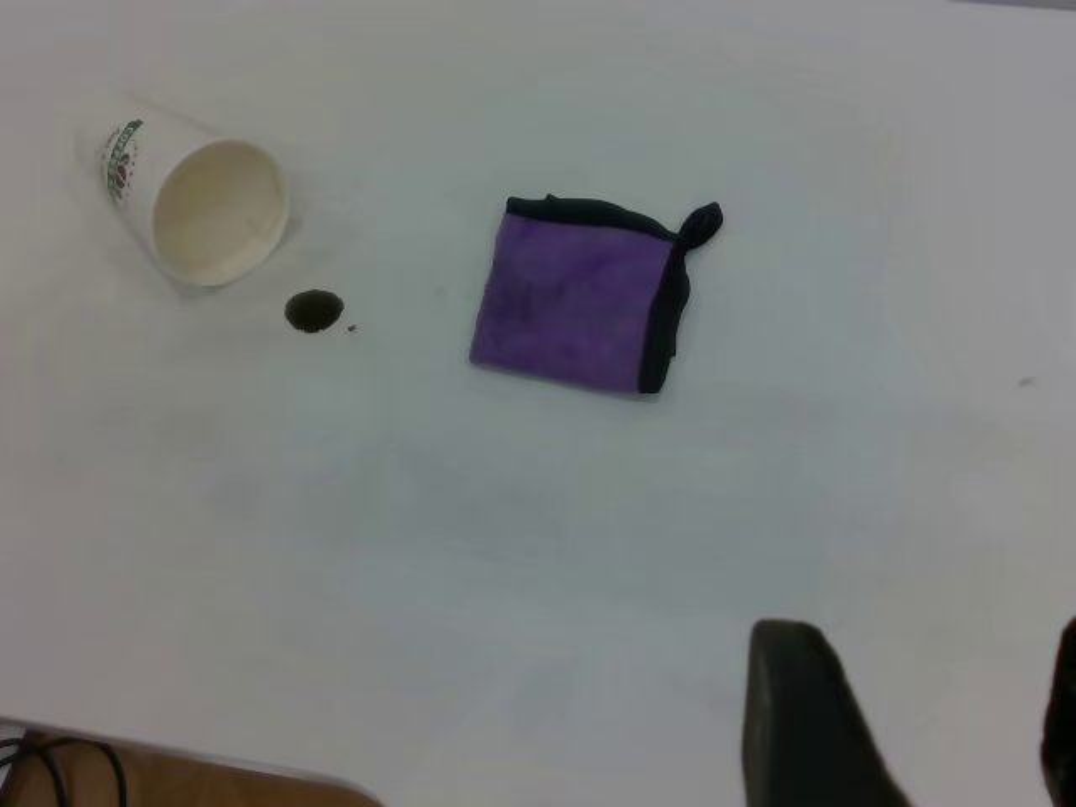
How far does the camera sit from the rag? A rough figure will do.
0.58 metres

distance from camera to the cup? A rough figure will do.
0.61 metres

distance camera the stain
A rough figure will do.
0.60 metres

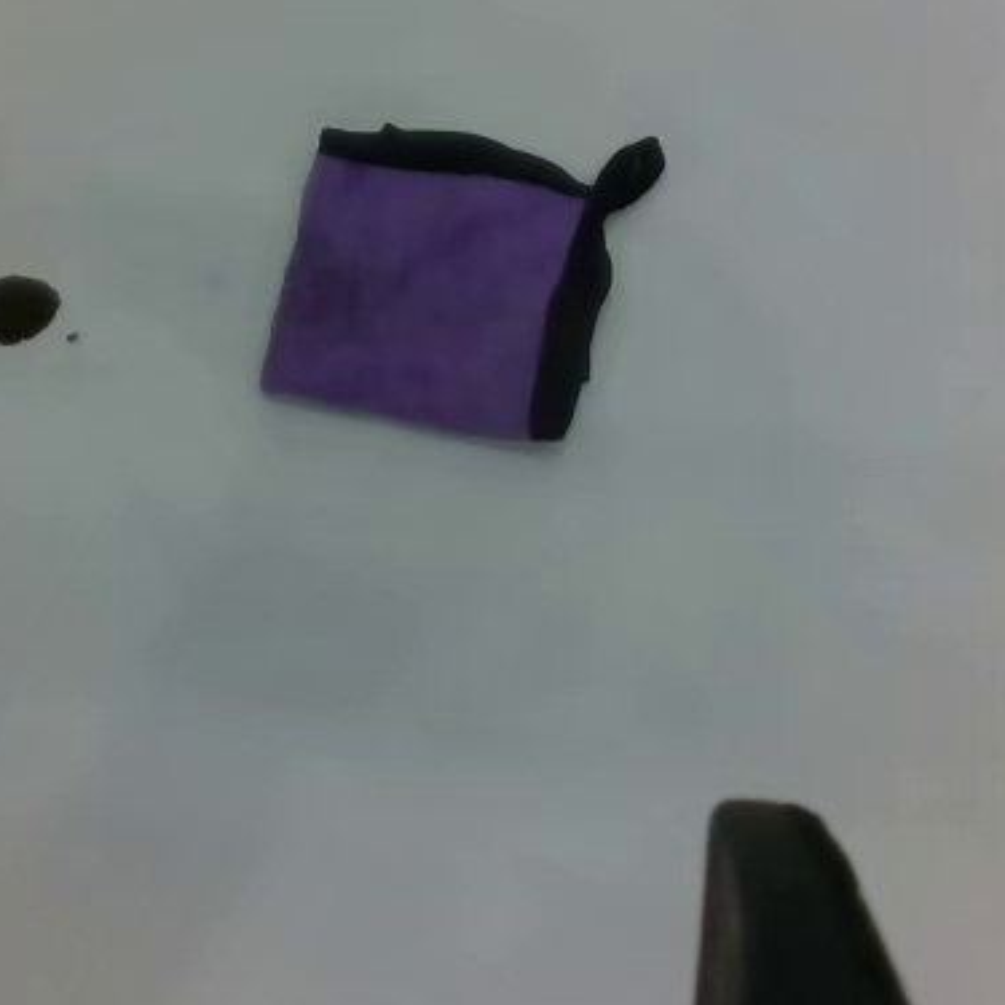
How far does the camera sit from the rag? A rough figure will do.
0.58 metres

